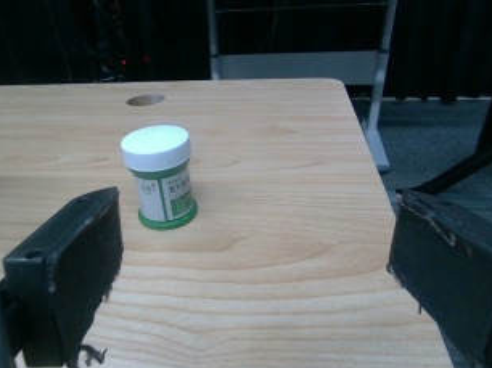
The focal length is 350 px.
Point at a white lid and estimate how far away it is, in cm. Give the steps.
Pixel: (156, 148)
Edges: (124, 154), (189, 141)
Size in pixels = √((189 - 124)² + (154 - 141)²) = 66 px
Actual size ≈ 3.7 cm
Depth = focal length · actual size / size in pixels = 350 · 3.7 / 66 = 19.6 cm
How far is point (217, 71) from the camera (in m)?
1.517
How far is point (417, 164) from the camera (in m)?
1.354
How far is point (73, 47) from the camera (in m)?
1.691
